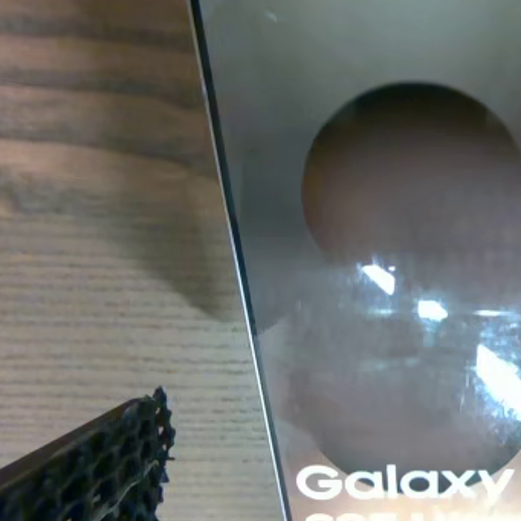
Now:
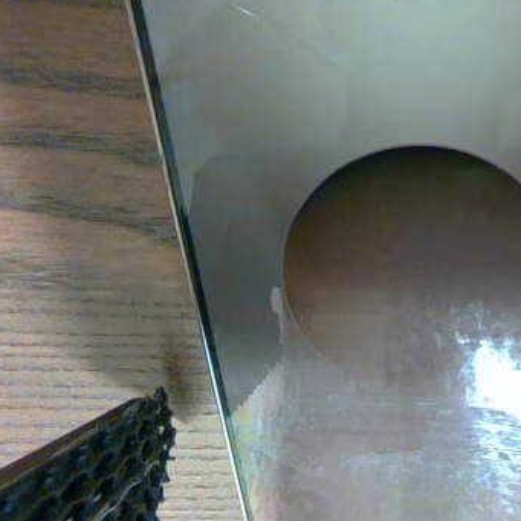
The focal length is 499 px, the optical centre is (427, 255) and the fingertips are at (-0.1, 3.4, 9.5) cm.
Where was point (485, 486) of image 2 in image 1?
[473, 391]
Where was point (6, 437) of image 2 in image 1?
[62, 351]
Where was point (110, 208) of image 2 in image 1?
[158, 145]
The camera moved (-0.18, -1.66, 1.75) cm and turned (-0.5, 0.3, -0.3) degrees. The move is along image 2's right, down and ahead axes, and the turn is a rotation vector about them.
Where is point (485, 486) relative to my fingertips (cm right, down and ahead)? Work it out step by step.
Match in image 1: (473, 391)
Lens distortion: small
Corrected for the turn = (473, 391) rotated by (0.5, -0.3, 0.3) degrees = (470, 387)
Disparity in y = 387 - 486 = -99 px
Pixels from centre = 387 - 255 = 132 px
Depth = (focal length * move down - pixels from centre * move ahead) / disparity = (499 * (-1.66) - 132 * 1.75) / (-99) = (-828.34 - 231) / (-99) = -1059.34 / (-99) = 10.7 cm
Right of the camera = (x - centre x) * depth / focal length = (485 - 427) * 10.7 / 499 = 1.2 cm
Down from the camera = (y - centre y) * depth / focal length = (486 - 255) * 10.7 / 499 = 5.0 cm
Offset = (right, down, depth) - fingertips = (1.2, 5.0, 10.7) - (-0.1, 3.4, 9.5) = (1.3, 1.6, 1.2) cm
Between the fingers? no
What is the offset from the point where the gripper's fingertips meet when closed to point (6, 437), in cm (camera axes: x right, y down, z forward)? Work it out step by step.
Match in image 1: (62, 351)
Lens distortion: small
Corrected for the turn = (62, 351) rotated by (0.5, -0.3, 0.3) degrees = (58, 345)
Disparity in y = 345 - 437 = -92 px
Pixels from centre = 345 - 255 = 90 px
Depth = (focal length * move down - pixels from centre * move ahead) / disparity = (499 * (-1.66) - 90 * 1.75) / (-92) = (-828.34 - 157.5) / (-92) = -985.84 / (-92) = 10.7 cm
Right of the camera ≈ -9.2 cm
Down from the camera ≈ 4.0 cm
Offset = (right, down, depth) - fingertips = (-9.2, 4.0, 10.7) - (-0.1, 3.4, 9.5) = (-9.1, 0.6, 1.2) cm
Between the fingers? no
